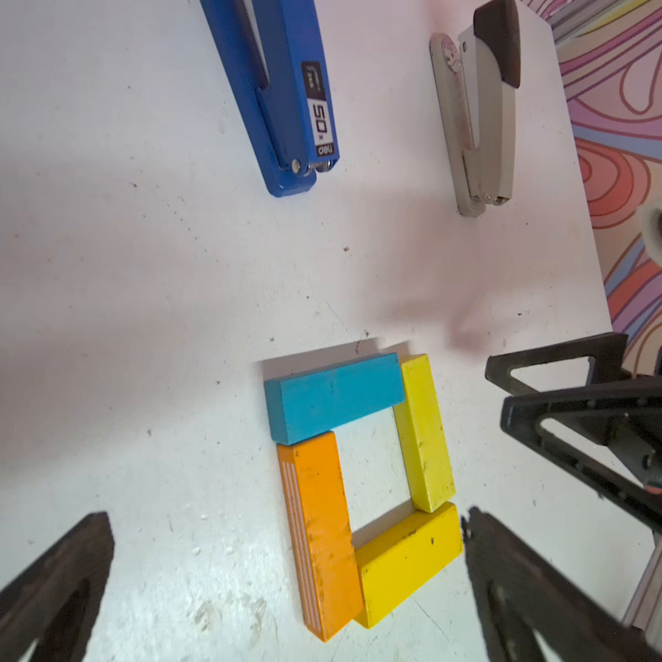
Where is the yellow block @ 399,561 vertically relative to where my hand is pointing, in the wrist camera image, in inches? -> Down by 4.4 in.
Lateral shift needed to align the end effector with the orange block @ 310,467, in inches? -> Right by 0.5 in.
Sideways move to line up with the yellow block @ 399,561, please. (in inches) -> Right by 2.4 in.
